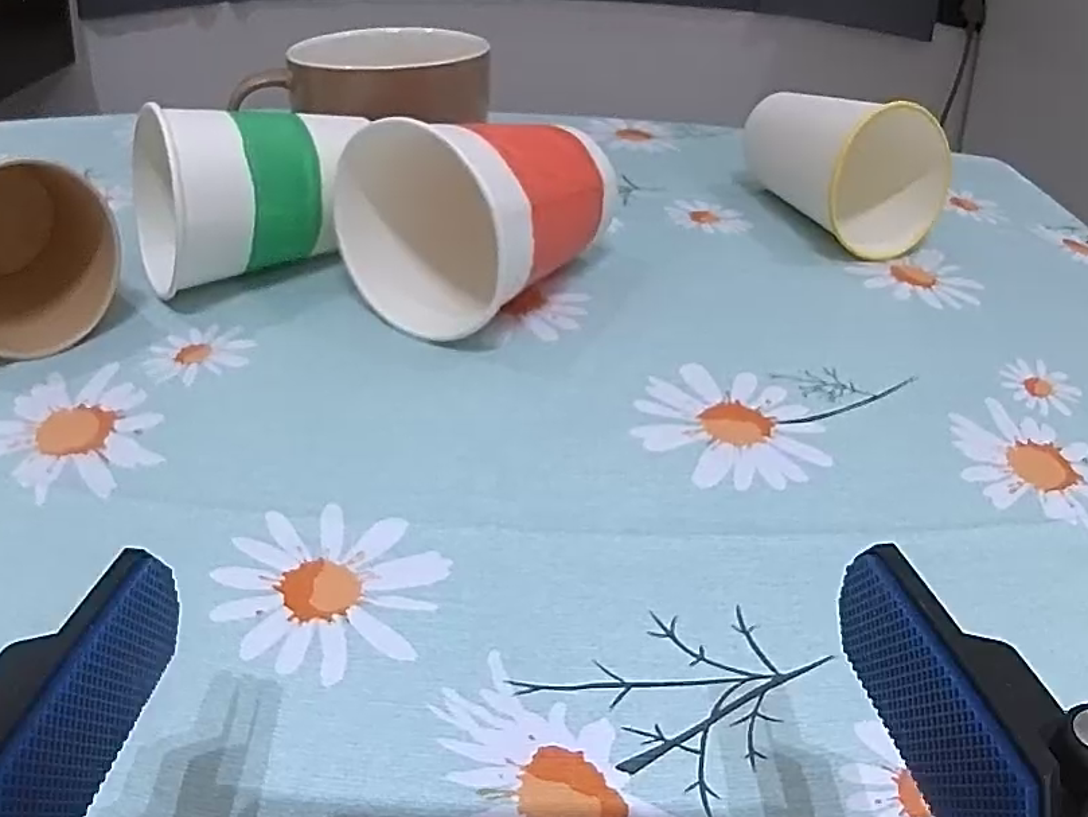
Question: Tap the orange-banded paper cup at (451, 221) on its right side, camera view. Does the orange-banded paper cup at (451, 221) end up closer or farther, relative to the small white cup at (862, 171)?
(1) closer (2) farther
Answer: 2

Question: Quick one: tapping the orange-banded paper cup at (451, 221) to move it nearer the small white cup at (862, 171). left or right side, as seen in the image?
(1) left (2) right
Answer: 1

